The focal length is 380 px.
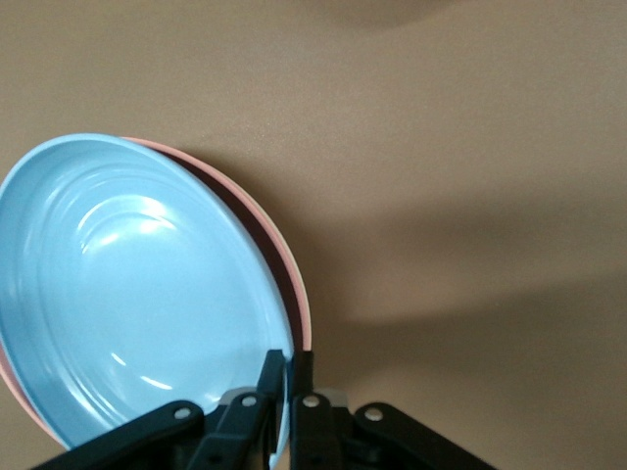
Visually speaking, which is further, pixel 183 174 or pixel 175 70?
pixel 175 70

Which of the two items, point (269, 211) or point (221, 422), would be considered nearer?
point (221, 422)

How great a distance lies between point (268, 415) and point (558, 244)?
0.167 metres

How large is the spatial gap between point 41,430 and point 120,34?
27.7 centimetres

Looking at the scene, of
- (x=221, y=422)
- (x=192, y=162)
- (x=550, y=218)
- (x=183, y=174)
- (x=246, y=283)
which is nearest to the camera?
(x=221, y=422)

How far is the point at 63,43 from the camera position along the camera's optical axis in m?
0.227

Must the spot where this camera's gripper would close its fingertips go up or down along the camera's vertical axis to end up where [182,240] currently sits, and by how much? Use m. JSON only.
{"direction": "up", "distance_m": 0.058}

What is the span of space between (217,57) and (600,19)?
0.632 ft

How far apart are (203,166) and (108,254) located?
5.7 centimetres

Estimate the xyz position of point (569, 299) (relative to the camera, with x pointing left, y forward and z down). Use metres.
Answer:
(-0.133, 0.196, 0.033)

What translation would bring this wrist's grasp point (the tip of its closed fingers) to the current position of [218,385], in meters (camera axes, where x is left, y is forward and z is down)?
(0.032, 0.002, 0.006)

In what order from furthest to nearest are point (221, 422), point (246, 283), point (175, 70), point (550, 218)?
1. point (175, 70)
2. point (550, 218)
3. point (246, 283)
4. point (221, 422)

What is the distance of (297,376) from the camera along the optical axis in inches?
5.32

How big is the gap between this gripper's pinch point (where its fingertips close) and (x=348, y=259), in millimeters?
74

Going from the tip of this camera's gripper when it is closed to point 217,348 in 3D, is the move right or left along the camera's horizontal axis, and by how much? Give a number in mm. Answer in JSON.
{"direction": "left", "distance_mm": 32}

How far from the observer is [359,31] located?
0.648ft

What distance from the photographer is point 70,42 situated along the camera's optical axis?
0.226 m

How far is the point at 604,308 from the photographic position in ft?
0.637

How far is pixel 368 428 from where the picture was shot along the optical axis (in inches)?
4.08

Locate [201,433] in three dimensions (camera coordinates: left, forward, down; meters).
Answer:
(0.033, 0.109, 0.057)

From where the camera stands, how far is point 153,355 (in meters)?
0.173

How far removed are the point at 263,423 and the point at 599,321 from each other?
183mm

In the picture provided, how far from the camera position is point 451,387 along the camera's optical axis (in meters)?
0.213

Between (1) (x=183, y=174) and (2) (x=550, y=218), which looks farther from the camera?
(2) (x=550, y=218)

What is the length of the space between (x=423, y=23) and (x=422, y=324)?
15.9 centimetres

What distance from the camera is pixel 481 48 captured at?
18.9cm

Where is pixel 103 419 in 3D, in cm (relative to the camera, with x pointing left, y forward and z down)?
(9.9, 17.5, 8.5)
